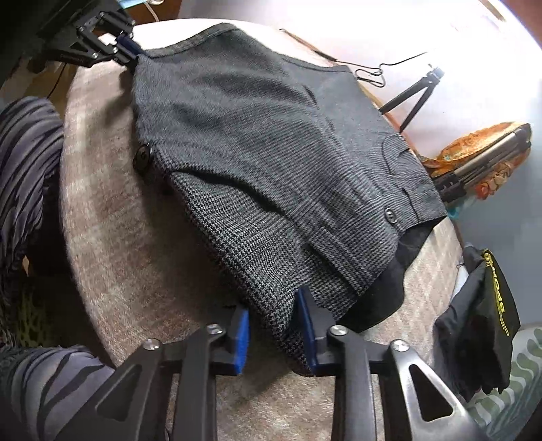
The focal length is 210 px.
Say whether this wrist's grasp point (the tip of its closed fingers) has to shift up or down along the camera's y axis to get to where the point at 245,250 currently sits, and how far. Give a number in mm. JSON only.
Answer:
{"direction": "up", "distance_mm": 28}

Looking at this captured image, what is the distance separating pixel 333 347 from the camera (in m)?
0.072

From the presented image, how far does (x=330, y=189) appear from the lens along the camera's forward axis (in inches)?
6.49

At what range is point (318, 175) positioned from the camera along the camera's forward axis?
171 mm

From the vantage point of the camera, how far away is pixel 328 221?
0.152 metres

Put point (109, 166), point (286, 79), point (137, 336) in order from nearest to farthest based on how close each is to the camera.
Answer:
point (137, 336), point (109, 166), point (286, 79)

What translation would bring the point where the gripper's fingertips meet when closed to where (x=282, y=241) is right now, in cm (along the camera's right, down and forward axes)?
(0.5, -3.3, 0.6)

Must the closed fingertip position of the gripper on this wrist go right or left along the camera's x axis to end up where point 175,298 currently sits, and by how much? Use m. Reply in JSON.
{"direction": "left", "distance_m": 0.063}

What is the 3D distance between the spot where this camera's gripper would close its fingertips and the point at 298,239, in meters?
0.039

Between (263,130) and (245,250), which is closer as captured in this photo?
(245,250)

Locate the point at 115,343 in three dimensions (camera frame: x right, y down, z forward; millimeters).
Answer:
(-101, 69, 91)

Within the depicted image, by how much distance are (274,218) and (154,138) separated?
10.7cm

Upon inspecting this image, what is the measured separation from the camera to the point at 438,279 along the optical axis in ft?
0.816

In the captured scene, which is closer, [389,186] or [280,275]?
[280,275]

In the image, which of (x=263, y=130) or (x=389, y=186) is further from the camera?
(x=389, y=186)

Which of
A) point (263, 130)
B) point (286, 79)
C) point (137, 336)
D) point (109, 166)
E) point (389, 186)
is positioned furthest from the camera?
point (389, 186)

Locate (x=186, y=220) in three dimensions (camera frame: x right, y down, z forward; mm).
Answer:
(-60, -10, 136)

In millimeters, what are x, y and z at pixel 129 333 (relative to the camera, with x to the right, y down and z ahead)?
(-90, 62, 97)

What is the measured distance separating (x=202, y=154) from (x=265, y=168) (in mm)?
50

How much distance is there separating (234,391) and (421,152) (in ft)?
1.955

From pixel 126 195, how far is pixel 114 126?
0.270 feet

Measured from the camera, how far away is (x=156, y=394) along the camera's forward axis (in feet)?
0.149

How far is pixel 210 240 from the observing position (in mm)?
110

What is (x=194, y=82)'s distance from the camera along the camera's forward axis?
0.168m

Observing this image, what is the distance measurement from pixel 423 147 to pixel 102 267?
2.058 feet

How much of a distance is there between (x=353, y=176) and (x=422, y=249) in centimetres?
17.7

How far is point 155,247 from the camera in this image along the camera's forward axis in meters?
0.122
